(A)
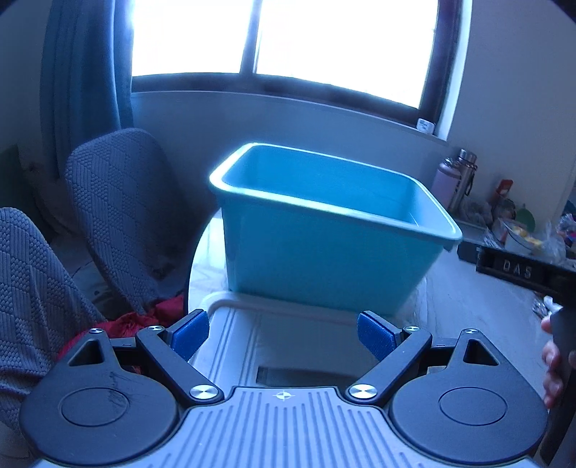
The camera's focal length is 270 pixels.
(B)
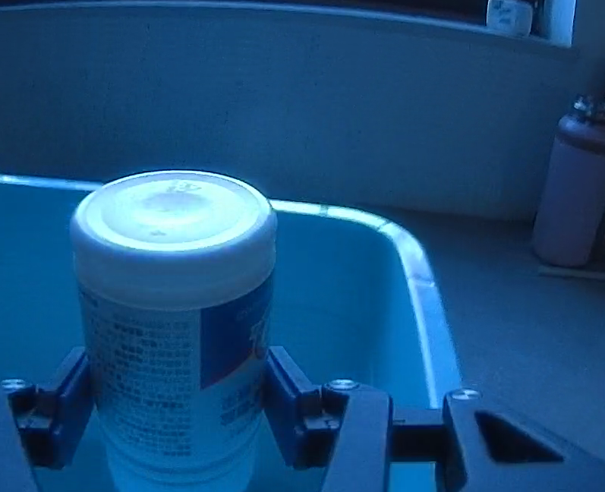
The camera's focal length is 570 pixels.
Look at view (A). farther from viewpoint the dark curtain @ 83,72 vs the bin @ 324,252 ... the dark curtain
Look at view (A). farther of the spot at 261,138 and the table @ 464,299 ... the spot at 261,138
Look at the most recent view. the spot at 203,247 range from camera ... 98 mm
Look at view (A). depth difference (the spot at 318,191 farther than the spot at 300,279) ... 134 mm
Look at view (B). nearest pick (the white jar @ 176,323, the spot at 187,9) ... the white jar @ 176,323
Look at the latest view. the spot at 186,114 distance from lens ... 688 mm
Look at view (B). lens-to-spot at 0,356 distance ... 307 mm
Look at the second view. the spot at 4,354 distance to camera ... 306 mm
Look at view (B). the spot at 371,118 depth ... 683 mm
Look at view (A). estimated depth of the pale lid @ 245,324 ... 334 mm
